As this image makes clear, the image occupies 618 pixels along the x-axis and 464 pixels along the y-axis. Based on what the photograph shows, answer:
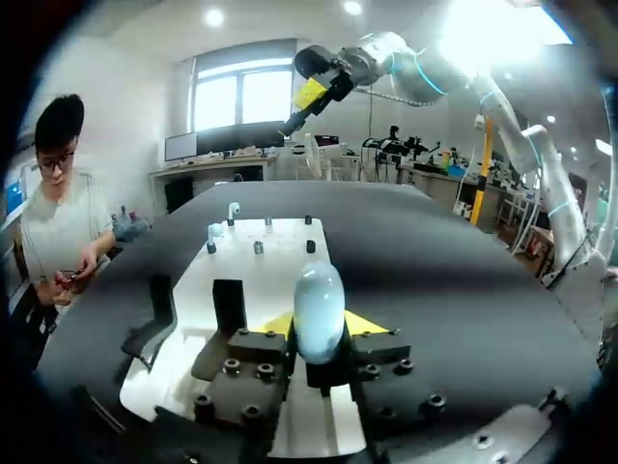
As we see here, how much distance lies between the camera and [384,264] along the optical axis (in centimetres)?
22.0

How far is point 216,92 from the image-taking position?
2.143m

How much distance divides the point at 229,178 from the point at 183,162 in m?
0.681

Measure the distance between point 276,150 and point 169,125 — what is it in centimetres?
177.4

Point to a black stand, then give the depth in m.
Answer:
(229, 306), 0.116 m

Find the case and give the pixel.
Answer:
(319, 299)

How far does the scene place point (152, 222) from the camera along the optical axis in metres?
2.032

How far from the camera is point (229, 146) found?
2.127 m

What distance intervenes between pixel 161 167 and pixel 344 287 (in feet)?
10.106

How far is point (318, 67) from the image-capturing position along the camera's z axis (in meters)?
0.242

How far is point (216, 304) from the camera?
11.4 centimetres

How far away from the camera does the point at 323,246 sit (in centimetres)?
24.1

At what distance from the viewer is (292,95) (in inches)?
87.95

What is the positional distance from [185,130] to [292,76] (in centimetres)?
171.8

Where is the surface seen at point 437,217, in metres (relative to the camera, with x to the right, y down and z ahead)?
(0.256, -0.041, 0.379)

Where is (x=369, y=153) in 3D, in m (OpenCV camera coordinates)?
(0.644, -1.041, 2.345)

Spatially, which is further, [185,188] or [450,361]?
[185,188]

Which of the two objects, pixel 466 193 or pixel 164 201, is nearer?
pixel 466 193

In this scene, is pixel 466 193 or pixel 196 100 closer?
pixel 466 193
